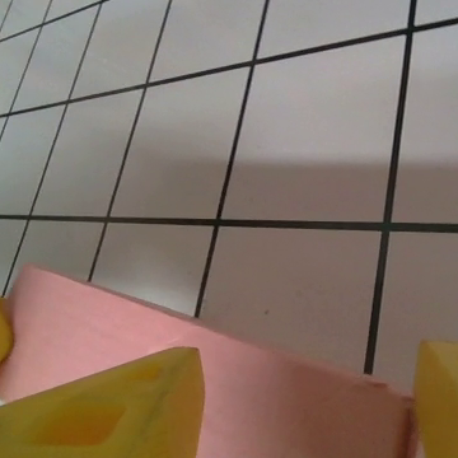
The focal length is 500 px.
Exercise: find the lateral displacement from the fingertips to the open-topped paper box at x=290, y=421. Answer: 0.003 m to the left
image from the wrist: is it up or down to get on the open-topped paper box Answer: Down
